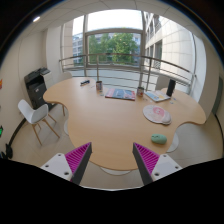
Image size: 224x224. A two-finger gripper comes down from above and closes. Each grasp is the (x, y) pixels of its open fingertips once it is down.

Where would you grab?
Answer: [[154, 133], [155, 145]]

